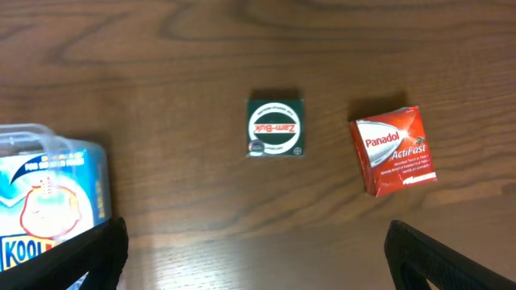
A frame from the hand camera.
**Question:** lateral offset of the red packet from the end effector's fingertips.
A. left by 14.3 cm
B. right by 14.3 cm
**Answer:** B

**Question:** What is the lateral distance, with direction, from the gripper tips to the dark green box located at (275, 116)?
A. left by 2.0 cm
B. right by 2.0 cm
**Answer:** B

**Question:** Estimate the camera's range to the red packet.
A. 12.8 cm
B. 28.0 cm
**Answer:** B

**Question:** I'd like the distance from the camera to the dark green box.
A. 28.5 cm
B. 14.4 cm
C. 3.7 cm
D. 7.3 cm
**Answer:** A

